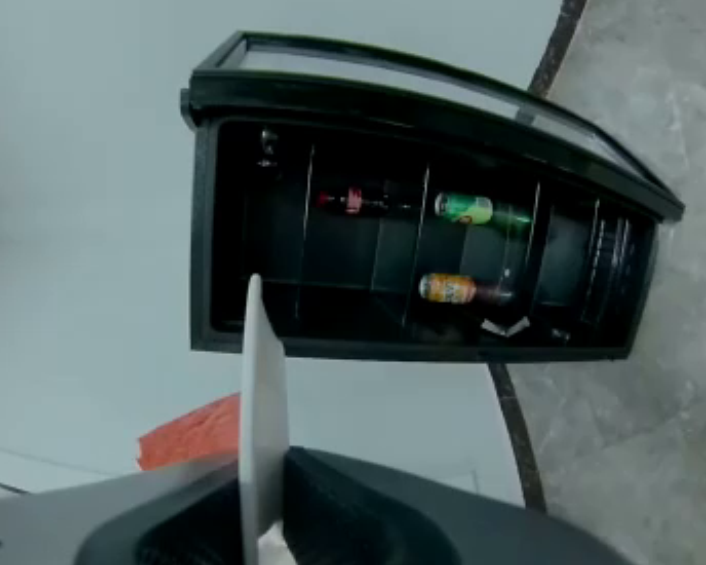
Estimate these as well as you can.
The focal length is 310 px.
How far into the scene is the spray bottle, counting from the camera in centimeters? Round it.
No spray bottle in view, so I can't say.
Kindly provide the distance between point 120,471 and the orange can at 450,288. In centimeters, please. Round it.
roughly 95 cm
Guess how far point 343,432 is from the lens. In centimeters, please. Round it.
roughly 84 cm
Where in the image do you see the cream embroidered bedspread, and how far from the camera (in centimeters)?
I don't see a cream embroidered bedspread.
